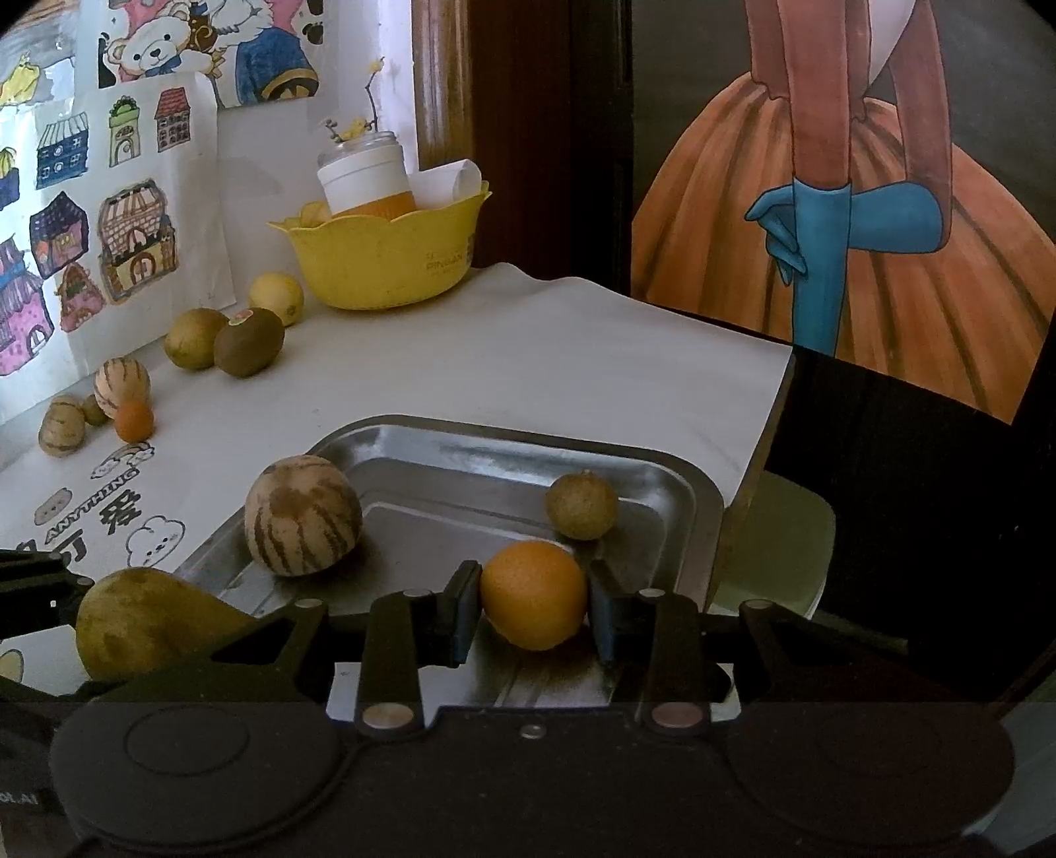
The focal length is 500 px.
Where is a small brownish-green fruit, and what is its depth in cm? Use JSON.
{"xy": [581, 505], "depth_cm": 18.1}
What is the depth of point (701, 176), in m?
0.527
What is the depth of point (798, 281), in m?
0.528
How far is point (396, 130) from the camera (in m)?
0.464
